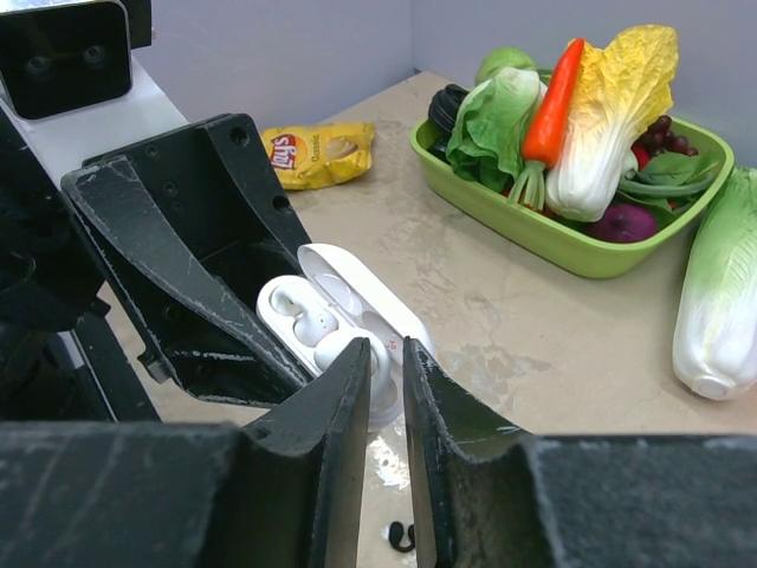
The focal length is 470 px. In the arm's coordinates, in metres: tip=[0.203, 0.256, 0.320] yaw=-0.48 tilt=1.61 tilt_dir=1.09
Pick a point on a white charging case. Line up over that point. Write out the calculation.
White charging case: pixel (348, 290)
Going straight down, the gripper lands at: (421, 565)
Gap right in the image ~ -0.012 m
Gap up in the image ~ 0.021 m
Image right, in the arm's axes = (cos(yaw), sin(yaw)) = (cos(-0.48), sin(-0.48)) = (0.887, -0.462)
Image up, in the arm's axes = (-sin(yaw), cos(yaw)) = (0.462, 0.887)
Move = gap right * image right + gap up * image up = -0.012 * (0.887, -0.462) + 0.021 * (0.462, 0.887) = (-0.001, 0.024) m
Target = tip + move = (0.203, 0.256) + (-0.001, 0.024) = (0.202, 0.280) m
Length of the move = sqrt((-0.001)**2 + 0.024**2) = 0.024 m
Lined up to begin with (within 0.02 m)? 0.024 >= 0.02, so no
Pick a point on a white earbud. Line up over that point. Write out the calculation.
White earbud: pixel (316, 322)
Going straight down, the gripper lands at: (421, 565)
Gap right in the image ~ -0.023 m
Gap up in the image ~ 0.011 m
Image right, in the arm's axes = (cos(yaw), sin(yaw)) = (cos(-0.48), sin(-0.48)) = (0.887, -0.462)
Image up, in the arm's axes = (-sin(yaw), cos(yaw)) = (0.462, 0.887)
Move = gap right * image right + gap up * image up = -0.023 * (0.887, -0.462) + 0.011 * (0.462, 0.887) = (-0.015, 0.020) m
Target = tip + move = (0.203, 0.256) + (-0.015, 0.020) = (0.188, 0.276) m
Length of the move = sqrt((-0.015)**2 + 0.020**2) = 0.025 m
Lined up to begin with (within 0.02 m)? 0.025 >= 0.02, so no
